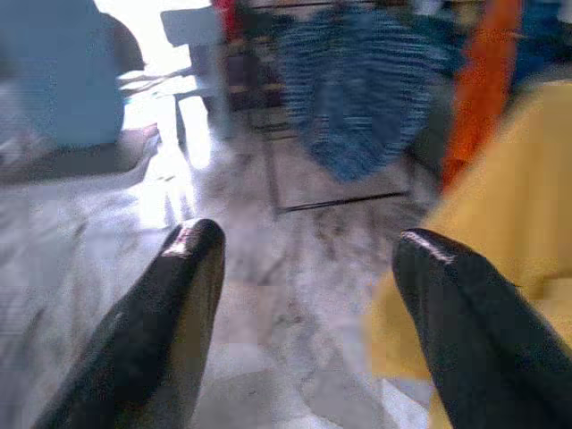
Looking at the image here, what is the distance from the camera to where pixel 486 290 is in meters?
0.065

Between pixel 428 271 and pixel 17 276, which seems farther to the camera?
pixel 17 276

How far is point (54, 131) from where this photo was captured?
2.862 ft

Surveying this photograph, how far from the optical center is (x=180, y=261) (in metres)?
0.072

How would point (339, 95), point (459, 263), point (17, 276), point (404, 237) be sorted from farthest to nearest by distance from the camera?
point (17, 276), point (339, 95), point (404, 237), point (459, 263)

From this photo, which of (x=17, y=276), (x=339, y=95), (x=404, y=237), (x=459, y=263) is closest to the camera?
(x=459, y=263)

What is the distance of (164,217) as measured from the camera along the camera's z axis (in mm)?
1233

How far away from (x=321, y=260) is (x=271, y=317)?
249 millimetres

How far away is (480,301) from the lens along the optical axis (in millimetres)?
63

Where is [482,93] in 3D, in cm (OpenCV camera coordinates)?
(43.5, -26.7, 79.5)

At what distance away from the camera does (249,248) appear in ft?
3.643

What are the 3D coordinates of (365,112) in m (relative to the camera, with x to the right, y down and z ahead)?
(0.168, -0.216, 0.769)

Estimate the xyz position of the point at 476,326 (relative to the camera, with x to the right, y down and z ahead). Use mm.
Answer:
(32, 20, 61)

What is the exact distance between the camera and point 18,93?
0.840 metres

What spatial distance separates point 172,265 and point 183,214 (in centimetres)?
123.7

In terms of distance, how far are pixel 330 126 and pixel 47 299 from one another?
2.812ft

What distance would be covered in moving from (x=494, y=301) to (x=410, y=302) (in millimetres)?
29

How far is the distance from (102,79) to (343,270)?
2.655 feet

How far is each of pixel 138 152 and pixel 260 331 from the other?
1.735 ft

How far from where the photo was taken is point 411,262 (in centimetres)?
9.1

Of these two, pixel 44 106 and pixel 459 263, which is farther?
pixel 44 106

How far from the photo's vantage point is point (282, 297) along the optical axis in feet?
3.149

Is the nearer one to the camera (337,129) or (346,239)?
(337,129)
